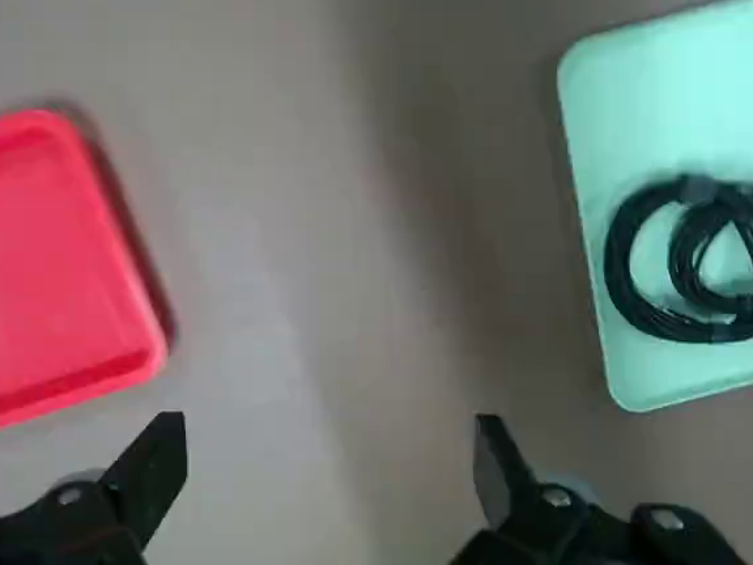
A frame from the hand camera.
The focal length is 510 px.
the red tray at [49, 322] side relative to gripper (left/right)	left
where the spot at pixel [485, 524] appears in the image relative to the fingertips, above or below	below
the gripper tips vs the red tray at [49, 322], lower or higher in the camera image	lower
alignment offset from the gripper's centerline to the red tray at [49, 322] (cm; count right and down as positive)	(-30.0, 5.3)
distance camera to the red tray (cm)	48.9
